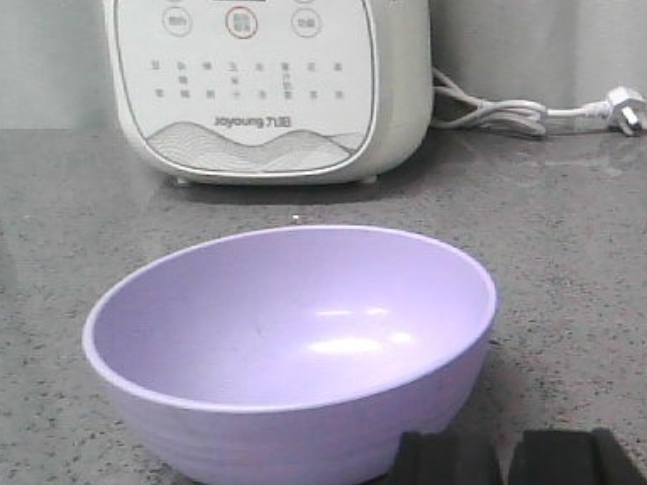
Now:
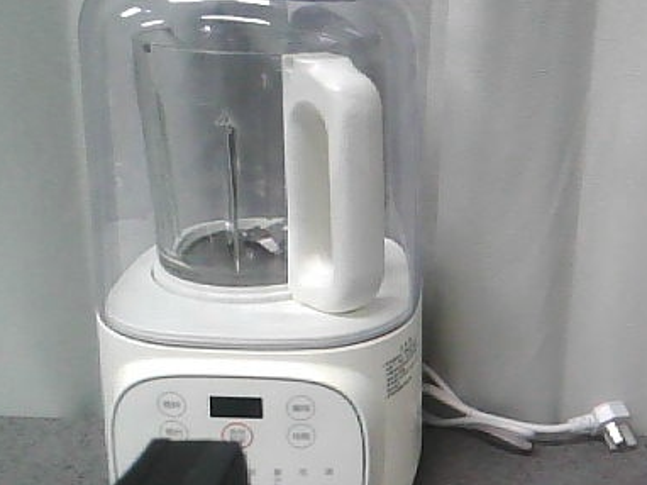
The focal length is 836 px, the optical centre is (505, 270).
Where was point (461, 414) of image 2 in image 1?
[471, 108]
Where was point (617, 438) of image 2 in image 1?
[632, 119]
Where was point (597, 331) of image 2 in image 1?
[608, 15]
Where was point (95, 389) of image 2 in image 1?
[103, 98]
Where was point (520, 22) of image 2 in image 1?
out of view
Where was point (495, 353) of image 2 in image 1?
[504, 43]
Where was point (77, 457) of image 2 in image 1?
[88, 146]
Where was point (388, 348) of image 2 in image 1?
out of view
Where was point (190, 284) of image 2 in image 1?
out of view
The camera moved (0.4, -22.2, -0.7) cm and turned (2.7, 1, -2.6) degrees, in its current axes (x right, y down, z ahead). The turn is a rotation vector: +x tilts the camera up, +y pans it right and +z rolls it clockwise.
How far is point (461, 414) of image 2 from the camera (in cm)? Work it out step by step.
Same point in image 1: (471, 108)
Lens distortion: small
Corrected for the turn = (471, 108) rotated by (-2.7, -1, 2.6) degrees = (463, 147)
Parallax in y = 147 − 414 = -267 px
Pixels from centre = 147 − 270 = -123 px
Depth = (focal length × move down − pixels from centre × move ahead) / parallax = (836 × (-22.2) − (-123) × (-0.7)) / (-267) = (-18559.2 − 86.1) / (-267) = -18645.3 / (-267) = 69.8 cm
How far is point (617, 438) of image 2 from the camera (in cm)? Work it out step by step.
Same point in image 1: (632, 119)
Lens distortion: small
Corrected for the turn = (632, 119) rotated by (-2.7, -1, 2.6) degrees = (622, 165)
Parallax in y = 165 − 438 = -273 px
Pixels from centre = 165 − 270 = -105 px
Depth = (focal length × move down − pixels from centre × move ahead) / parallax = (836 × (-22.2) − (-105) × (-0.7)) / (-273) = (-18559.2 − 73.5) / (-273) = -18632.7 / (-273) = 68.3 cm
